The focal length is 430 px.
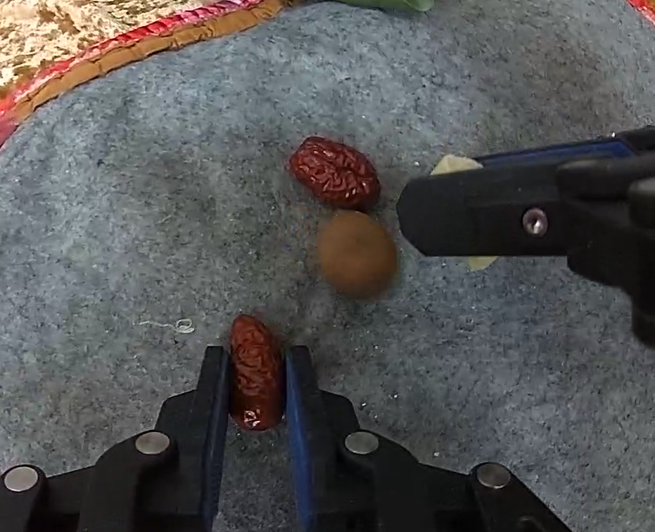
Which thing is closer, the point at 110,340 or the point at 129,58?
the point at 110,340

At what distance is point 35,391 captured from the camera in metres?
0.107

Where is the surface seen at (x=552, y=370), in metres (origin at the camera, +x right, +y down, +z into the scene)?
(0.072, 0.033, 0.121)

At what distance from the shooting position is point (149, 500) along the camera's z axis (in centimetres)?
6.4

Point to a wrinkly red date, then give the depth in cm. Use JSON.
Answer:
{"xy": [256, 374], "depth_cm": 11.2}

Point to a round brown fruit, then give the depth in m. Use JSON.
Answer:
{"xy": [358, 255], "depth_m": 0.123}

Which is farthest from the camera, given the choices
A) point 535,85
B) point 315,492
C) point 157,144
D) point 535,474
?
point 535,85

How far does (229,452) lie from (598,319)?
125 mm

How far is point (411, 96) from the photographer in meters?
0.152

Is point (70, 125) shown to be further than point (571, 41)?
No

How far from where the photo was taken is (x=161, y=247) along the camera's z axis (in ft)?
0.412

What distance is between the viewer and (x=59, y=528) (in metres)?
0.057

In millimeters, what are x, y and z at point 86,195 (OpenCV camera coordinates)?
(-78, -23, 124)

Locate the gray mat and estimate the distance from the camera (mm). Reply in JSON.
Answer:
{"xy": [136, 209], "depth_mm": 126}

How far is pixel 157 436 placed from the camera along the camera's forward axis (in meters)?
0.076

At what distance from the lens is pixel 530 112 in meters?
0.159

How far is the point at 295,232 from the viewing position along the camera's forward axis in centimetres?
13.6

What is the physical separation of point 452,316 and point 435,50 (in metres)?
0.103

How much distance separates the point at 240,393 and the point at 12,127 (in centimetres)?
12.8

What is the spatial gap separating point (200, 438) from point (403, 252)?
8.7 centimetres
